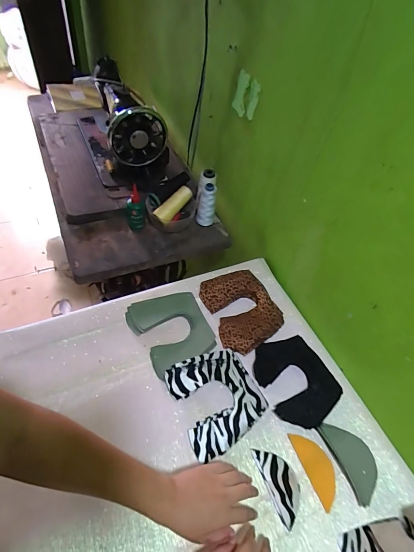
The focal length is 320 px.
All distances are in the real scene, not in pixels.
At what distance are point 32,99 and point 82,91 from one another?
17.8 cm

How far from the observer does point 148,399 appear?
0.556 m

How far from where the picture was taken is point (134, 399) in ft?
1.820

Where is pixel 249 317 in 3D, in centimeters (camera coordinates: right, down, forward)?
(8.8, 8.6, 66.6)

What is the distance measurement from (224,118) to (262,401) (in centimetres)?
67.0

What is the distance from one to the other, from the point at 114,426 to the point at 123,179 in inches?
23.88

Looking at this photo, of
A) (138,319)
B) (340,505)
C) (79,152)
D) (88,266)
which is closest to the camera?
(340,505)

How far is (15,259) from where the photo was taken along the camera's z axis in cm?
154.3

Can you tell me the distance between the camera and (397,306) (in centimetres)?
47.9

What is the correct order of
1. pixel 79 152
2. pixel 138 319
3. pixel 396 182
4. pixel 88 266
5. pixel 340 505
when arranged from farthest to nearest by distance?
pixel 79 152, pixel 88 266, pixel 138 319, pixel 340 505, pixel 396 182

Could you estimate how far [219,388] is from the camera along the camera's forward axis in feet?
1.871

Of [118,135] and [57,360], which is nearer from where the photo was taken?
[57,360]

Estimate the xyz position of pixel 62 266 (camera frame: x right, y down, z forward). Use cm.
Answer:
(-68.8, -4.7, 153.4)

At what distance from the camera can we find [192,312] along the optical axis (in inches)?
25.64

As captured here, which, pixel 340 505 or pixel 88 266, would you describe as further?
pixel 88 266

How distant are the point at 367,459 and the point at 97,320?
20.48 inches

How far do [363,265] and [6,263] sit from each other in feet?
5.171

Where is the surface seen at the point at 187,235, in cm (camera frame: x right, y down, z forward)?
(-4.8, -10.3, 81.2)

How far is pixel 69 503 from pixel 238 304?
1.423 ft

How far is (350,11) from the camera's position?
16.85 inches

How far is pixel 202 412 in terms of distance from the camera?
549 millimetres

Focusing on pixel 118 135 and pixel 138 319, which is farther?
pixel 118 135

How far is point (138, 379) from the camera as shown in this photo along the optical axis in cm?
57.5
